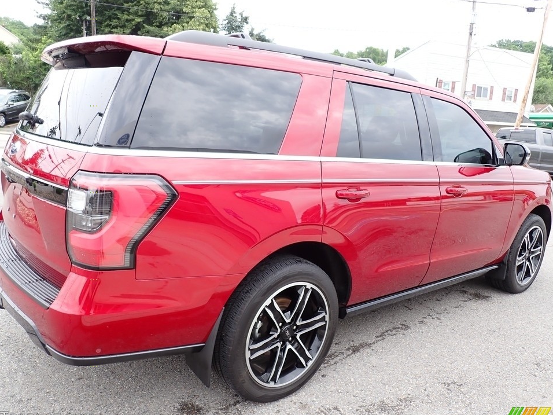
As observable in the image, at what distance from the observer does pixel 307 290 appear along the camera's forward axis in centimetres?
244

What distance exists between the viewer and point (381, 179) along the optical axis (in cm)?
270

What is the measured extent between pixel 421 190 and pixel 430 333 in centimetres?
121

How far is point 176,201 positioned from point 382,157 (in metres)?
1.50

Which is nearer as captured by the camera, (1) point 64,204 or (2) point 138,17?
(1) point 64,204

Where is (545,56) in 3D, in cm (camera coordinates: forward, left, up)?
(7536, -4711, 2647)

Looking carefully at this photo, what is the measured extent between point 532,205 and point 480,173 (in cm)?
109

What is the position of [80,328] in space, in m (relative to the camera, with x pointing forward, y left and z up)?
(1.76, 0.82, -0.50)

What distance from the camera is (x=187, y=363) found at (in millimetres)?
2239

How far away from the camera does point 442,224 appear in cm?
315

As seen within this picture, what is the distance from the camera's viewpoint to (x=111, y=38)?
195cm

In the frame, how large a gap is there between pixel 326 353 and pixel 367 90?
5.58 ft

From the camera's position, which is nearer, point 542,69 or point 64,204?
point 64,204

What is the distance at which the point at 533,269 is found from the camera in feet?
14.8

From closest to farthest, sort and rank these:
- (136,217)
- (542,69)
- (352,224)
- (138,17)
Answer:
(136,217), (352,224), (138,17), (542,69)

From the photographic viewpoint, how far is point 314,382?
262cm

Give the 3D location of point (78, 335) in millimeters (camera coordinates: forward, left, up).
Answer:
(1767, 830, -539)

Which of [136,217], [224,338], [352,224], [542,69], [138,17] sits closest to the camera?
[136,217]

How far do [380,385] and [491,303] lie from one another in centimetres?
203

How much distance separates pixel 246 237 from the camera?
207cm

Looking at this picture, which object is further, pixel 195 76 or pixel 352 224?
pixel 352 224

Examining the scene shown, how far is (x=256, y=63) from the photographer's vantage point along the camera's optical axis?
7.44 feet

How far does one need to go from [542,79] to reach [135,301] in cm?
7931
